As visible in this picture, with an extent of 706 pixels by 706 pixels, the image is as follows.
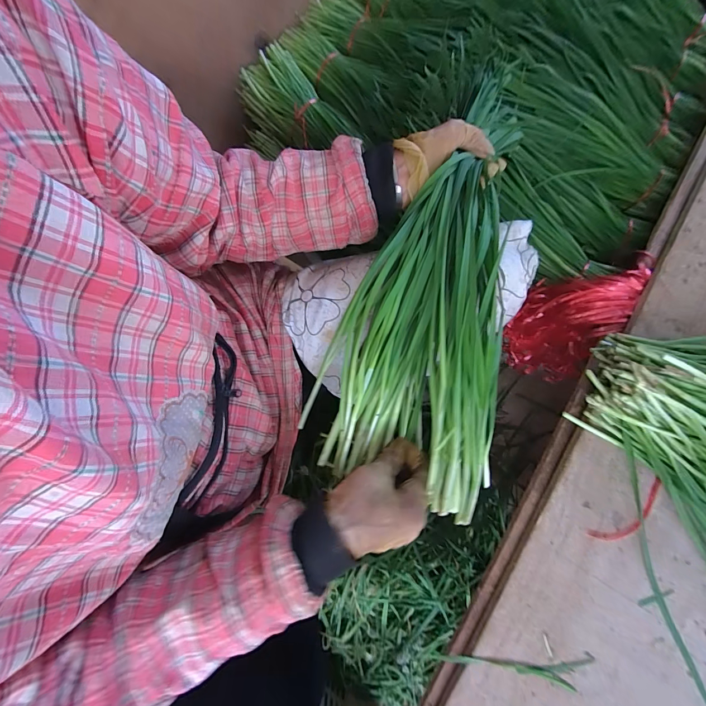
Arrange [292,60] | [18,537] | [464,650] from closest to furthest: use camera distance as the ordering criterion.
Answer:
[18,537], [464,650], [292,60]

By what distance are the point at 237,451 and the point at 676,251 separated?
55.9 centimetres

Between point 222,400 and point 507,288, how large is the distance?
312 millimetres

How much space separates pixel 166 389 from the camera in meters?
0.222

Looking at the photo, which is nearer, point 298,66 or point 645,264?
point 645,264

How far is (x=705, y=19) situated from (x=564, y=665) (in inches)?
39.81

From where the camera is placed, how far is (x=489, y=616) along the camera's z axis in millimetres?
318

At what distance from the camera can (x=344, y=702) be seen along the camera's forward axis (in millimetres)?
560

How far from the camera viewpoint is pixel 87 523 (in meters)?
0.168

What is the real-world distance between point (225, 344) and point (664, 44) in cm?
85.6

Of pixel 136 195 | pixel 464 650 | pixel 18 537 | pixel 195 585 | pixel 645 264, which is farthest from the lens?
pixel 645 264

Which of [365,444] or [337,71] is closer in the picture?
[365,444]

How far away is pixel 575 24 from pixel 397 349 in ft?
1.905

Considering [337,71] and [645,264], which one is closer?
[645,264]

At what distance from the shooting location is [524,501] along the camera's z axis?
35.6 cm

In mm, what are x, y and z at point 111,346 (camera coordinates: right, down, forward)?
(-143, -4, 188)

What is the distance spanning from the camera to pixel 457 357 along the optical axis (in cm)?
27.4

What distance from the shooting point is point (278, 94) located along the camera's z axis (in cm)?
51.3

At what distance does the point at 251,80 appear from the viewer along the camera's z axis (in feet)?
1.668

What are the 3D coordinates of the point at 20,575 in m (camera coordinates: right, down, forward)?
(-0.174, 0.117, 0.166)

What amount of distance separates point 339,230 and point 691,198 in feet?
1.483

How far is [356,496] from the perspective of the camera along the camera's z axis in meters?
0.253

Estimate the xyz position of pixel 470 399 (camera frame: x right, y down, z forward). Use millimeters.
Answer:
(103, 41, 277)
